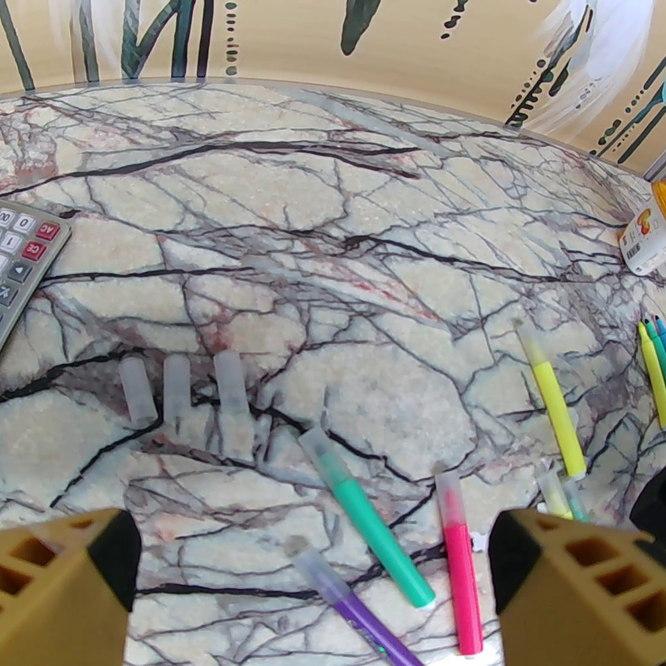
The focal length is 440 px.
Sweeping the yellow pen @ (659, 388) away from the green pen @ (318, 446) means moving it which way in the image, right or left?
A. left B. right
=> B. right
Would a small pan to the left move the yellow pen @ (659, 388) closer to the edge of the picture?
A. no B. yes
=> B. yes
